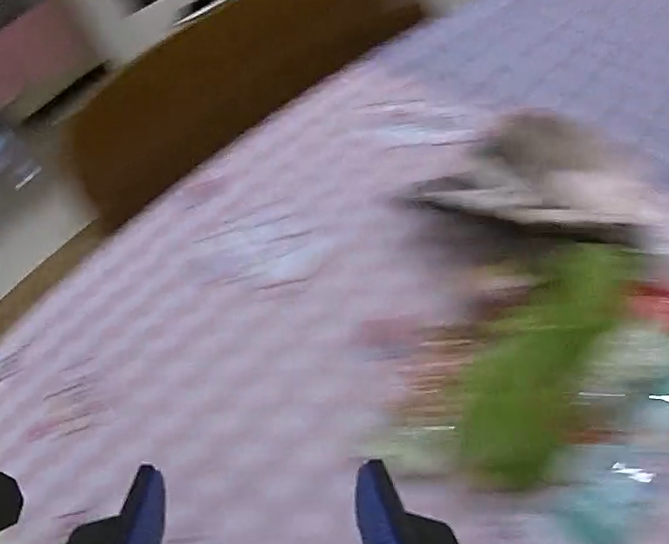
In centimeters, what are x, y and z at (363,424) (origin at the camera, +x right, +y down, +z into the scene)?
(1.5, 7.2, 24.8)

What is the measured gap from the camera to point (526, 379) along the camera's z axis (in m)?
0.222

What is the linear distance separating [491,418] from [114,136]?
1.193ft

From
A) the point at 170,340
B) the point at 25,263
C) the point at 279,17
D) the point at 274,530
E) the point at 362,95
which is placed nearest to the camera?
the point at 274,530

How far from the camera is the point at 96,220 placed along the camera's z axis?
0.405 metres

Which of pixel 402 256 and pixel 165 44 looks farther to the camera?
pixel 165 44

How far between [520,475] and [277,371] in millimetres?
136

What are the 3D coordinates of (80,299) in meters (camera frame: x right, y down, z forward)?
(-0.180, 0.016, 0.349)

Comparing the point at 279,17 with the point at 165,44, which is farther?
the point at 279,17

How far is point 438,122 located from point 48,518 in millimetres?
374

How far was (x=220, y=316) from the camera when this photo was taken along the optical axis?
0.311m

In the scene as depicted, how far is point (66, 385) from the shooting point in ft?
0.992

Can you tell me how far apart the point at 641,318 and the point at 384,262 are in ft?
0.495

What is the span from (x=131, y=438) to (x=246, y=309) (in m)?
0.100

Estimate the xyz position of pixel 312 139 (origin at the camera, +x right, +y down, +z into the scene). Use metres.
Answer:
(-0.015, -0.103, 0.405)

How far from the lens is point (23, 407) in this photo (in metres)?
0.298

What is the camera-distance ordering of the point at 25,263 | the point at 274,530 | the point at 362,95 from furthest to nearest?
the point at 25,263
the point at 362,95
the point at 274,530

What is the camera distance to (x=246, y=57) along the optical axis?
0.479 m

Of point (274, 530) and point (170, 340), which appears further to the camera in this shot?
point (170, 340)

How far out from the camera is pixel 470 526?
0.205m

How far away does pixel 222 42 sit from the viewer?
46.8 centimetres

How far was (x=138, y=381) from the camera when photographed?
0.293 m

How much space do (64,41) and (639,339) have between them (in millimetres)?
2821
